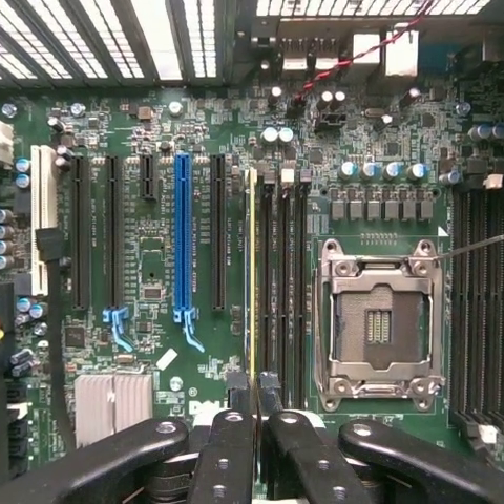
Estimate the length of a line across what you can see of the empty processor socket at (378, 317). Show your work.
Physical size ≈ 8.4 cm
Edge pixels: (378, 256), (379, 397)
Apparent size = √((379 - 378)² + (397 - 256)²) = 141 px
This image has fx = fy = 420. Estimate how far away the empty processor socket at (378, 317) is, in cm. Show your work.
Distance = focal length · physical size / apparent size = 420 · 8.4 / 141 = 25.0 cm
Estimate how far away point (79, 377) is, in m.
0.246
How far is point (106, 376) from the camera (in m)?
0.247
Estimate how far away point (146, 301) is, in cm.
25.0
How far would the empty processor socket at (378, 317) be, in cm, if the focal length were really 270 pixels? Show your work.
Distance = focal length · physical size / apparent size = 270 · 8.4 / 141 = 16.1 cm
